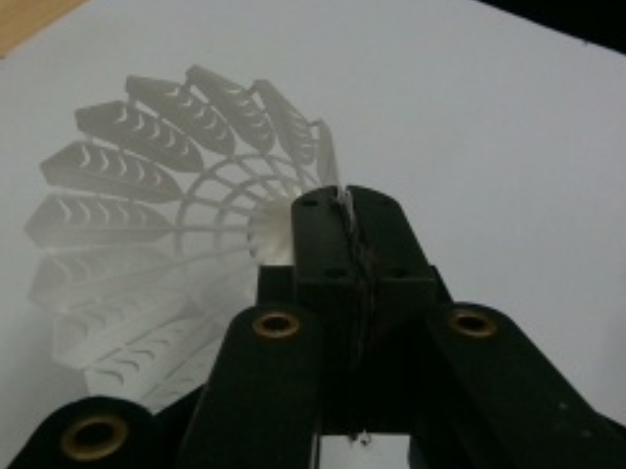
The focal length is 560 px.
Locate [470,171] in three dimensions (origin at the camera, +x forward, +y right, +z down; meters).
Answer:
(0.260, 0.072, -0.029)

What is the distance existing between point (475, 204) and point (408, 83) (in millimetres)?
81

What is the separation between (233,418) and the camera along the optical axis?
0.190 ft

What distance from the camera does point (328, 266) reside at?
85mm

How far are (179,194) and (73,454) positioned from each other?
0.10 metres

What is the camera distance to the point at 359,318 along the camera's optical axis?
81 mm

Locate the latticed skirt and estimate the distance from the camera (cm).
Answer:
[158, 217], 15.1 cm

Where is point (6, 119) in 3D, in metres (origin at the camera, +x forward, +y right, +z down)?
(0.243, -0.138, -0.052)

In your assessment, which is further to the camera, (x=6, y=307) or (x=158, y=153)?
(x=6, y=307)

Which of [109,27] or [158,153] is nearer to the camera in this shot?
[158,153]

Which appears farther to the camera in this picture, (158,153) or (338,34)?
(338,34)

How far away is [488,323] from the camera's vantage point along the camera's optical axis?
0.245 ft

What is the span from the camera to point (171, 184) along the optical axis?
0.15 m

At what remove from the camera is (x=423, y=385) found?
7.6 cm

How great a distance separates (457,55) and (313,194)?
223 mm

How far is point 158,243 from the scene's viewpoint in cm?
15.3

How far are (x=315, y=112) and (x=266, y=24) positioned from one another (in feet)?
0.24

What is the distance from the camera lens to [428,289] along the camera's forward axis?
0.262 feet
